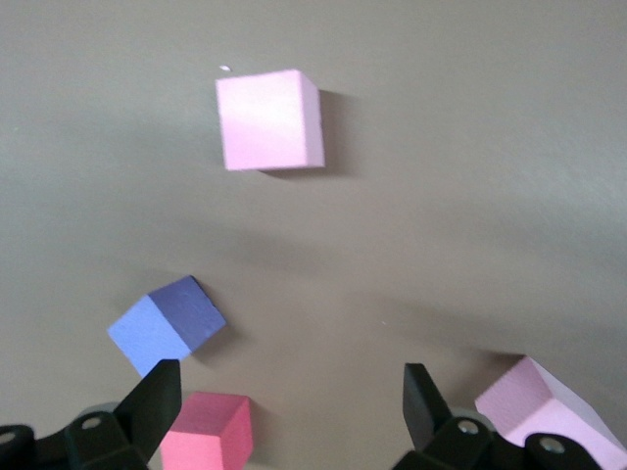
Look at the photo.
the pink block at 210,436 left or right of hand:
left
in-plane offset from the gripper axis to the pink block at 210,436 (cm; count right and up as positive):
(-7.9, -11.6)
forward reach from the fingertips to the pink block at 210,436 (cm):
14.2
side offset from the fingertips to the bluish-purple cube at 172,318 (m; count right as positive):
-0.107
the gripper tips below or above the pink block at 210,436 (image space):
above
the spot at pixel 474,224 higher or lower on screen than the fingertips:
higher
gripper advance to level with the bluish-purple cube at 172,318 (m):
0.144
